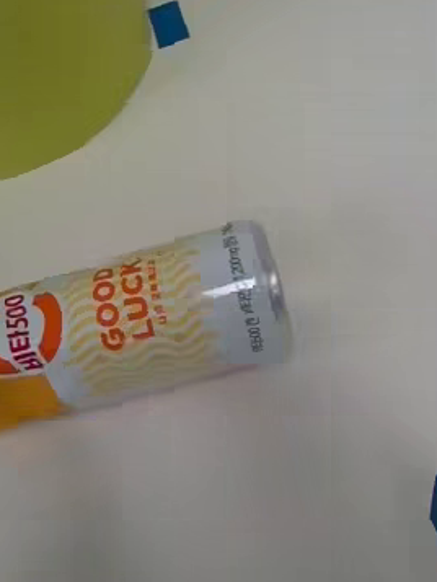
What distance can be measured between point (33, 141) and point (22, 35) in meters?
0.058

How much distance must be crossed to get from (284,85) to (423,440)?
0.189 metres

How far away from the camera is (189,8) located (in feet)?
1.216

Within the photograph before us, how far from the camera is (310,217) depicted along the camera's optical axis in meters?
0.281

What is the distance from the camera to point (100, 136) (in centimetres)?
33.5

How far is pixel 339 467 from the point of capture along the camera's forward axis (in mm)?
226

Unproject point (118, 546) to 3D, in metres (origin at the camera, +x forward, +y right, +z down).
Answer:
(0.227, -0.036, 0.093)

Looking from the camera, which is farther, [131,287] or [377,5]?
[377,5]

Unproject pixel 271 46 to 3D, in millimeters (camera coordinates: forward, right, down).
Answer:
(340, 28, -128)

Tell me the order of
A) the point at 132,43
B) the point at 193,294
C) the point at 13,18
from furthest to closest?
1. the point at 132,43
2. the point at 13,18
3. the point at 193,294

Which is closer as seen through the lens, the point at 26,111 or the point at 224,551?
the point at 224,551

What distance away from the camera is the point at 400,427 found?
22.8cm

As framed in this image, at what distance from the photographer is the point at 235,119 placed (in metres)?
0.320

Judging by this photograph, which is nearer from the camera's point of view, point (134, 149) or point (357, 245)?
point (357, 245)

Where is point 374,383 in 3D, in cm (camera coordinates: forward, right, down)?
(23.8, 5.8, 3.5)

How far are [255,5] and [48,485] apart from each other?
27.5 centimetres

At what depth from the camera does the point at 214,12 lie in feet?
1.197

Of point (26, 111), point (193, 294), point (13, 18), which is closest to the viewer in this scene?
point (193, 294)

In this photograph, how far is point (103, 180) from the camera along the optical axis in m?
0.320

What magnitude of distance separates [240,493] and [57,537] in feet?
0.232

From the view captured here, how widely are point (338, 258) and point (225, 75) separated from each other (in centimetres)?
12.9

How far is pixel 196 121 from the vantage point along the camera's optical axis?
0.325m

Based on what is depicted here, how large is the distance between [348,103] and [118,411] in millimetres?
180
